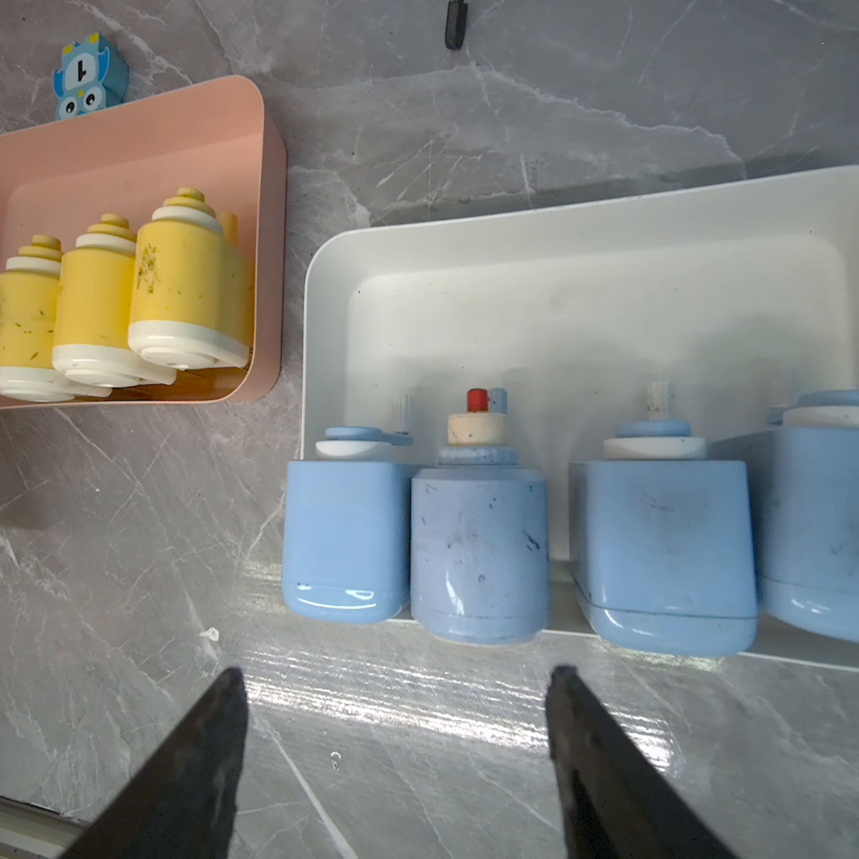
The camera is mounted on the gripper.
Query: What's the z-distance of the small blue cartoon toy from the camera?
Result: roughly 0.355 m
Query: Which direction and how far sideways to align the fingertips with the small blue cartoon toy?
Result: left: 0.230 m
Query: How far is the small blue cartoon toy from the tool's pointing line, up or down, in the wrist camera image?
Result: up: 0.137 m
